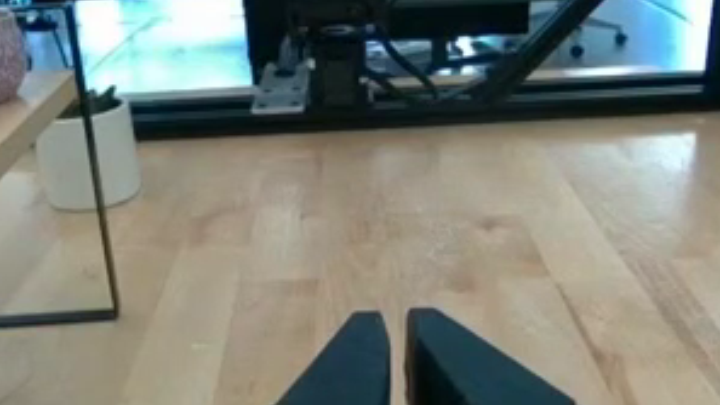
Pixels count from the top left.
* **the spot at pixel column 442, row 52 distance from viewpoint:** 105.8 cm.
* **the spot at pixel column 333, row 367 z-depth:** 8.5 cm.
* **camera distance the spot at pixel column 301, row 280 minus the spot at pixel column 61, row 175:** -10.0 cm.
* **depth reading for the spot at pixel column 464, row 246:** 51.6 cm.
